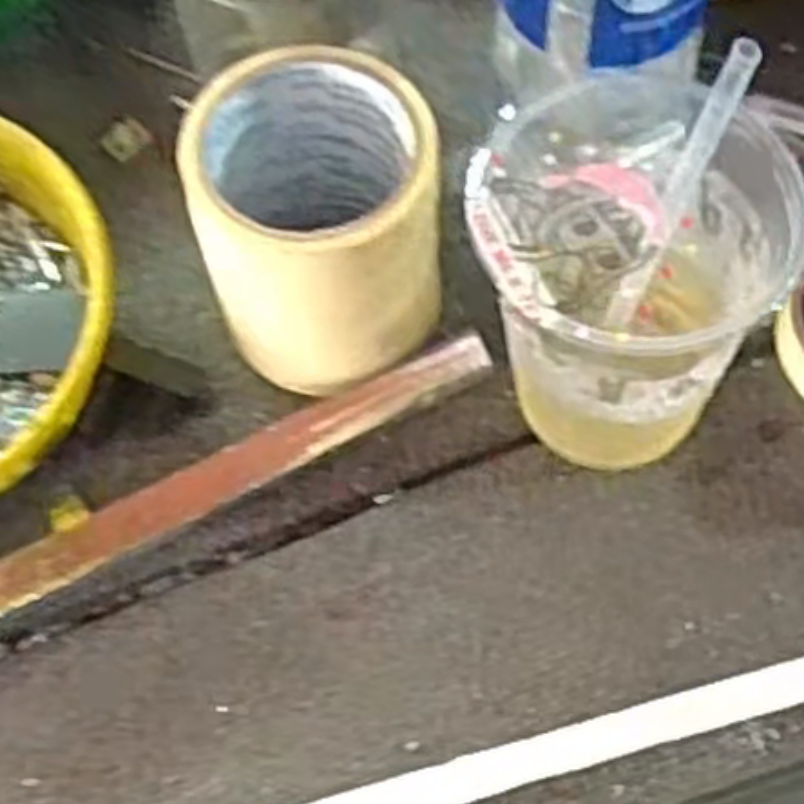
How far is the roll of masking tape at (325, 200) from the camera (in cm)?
51.2
